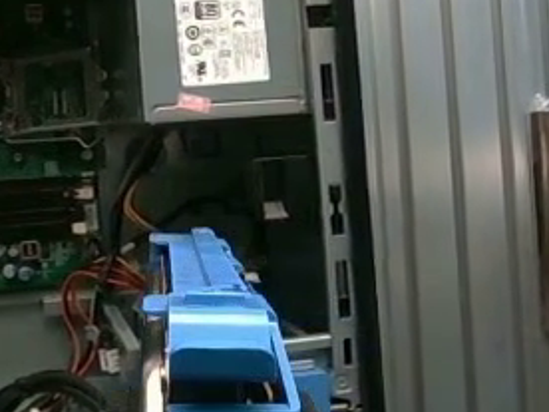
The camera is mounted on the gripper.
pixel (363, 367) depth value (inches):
15.3
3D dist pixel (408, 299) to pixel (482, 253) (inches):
2.6
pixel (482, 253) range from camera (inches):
23.8
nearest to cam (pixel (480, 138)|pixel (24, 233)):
pixel (24, 233)
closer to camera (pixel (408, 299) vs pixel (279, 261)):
pixel (279, 261)
